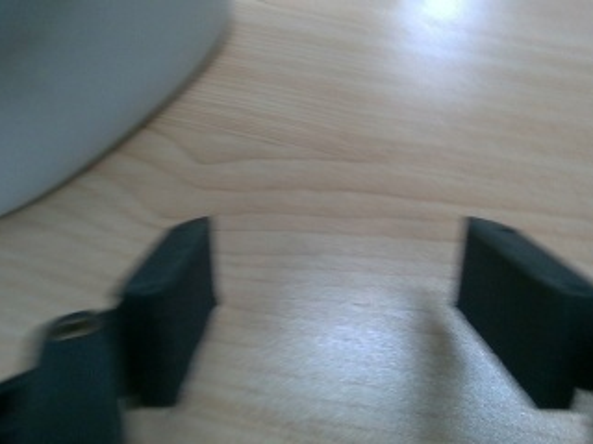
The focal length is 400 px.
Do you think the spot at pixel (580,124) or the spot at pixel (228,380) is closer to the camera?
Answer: The spot at pixel (228,380).
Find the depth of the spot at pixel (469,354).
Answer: Approx. 10.9 cm.
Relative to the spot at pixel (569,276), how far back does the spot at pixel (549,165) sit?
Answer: Approx. 7.4 cm.
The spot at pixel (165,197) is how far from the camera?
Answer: Approx. 13.9 cm.
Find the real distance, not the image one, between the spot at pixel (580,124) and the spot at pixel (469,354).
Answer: Approx. 10.3 cm.
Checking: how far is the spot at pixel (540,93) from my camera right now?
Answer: Approx. 15.9 cm.
